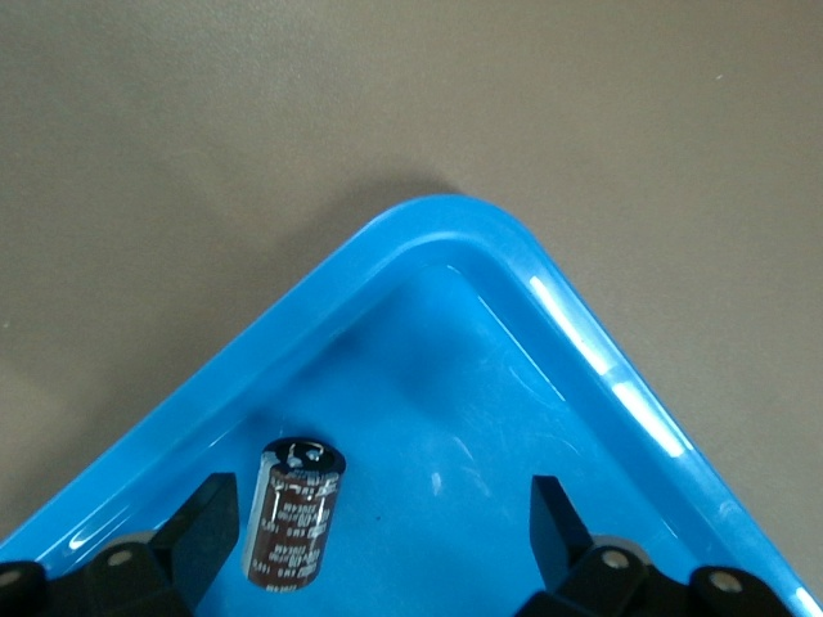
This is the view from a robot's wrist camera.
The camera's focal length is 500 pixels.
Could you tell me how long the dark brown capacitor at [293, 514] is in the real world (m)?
Roughly 0.053 m.
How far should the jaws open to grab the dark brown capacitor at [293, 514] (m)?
Approximately 0.028 m.
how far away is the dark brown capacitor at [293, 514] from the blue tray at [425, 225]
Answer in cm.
They're about 10.6 cm apart.
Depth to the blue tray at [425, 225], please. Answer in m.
Roughly 0.148 m.
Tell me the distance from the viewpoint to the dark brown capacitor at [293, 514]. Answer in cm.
The depth is 16.8 cm.
